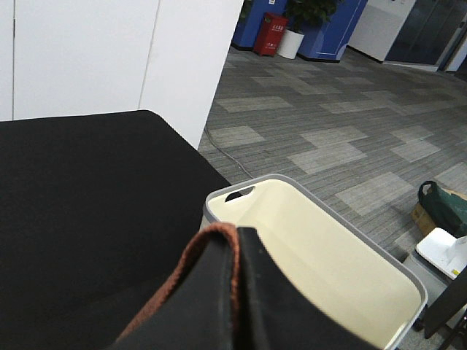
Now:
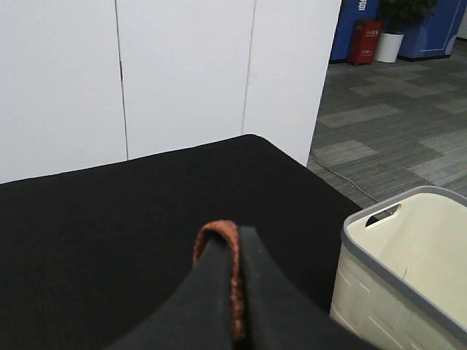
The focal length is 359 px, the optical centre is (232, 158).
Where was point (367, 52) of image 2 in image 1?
[271, 45]
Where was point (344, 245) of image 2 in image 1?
[204, 215]
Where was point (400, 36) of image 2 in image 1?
[301, 36]
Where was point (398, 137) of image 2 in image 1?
[284, 128]
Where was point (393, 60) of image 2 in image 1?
[292, 57]
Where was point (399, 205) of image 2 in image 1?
[254, 187]
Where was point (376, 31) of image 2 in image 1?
[281, 27]
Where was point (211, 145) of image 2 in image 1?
[104, 116]
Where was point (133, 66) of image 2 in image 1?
[27, 26]
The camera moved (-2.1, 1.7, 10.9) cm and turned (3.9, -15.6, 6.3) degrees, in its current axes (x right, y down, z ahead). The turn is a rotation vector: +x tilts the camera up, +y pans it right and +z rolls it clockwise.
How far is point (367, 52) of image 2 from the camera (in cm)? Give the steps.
In image 1: (271, 45)
Lens distortion: small
With the camera's turn undone = (271, 45) rotated by (-3.9, 15.6, -6.3) degrees = (361, 56)
Disparity in x = 361 - 367 = -6 px, too small to triangulate
Depth by eye ~ 494.8 cm
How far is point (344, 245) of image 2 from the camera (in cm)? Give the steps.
In image 1: (204, 215)
Lens distortion: small
With the camera's turn undone = (204, 215) rotated by (-3.9, 15.6, -6.3) degrees = (311, 239)
Disparity in x = 311 - 344 = -33 px
Pixels from centre = 311 - 232 = 79 px
Depth = (focal length * move right - pixels from centre * move ahead) / disparity = (359 * (-2.1) - 79 * 10.9) / (-33) = (-753.9 - 861.1) / (-33) = -1615 / (-33) = 48.9 cm
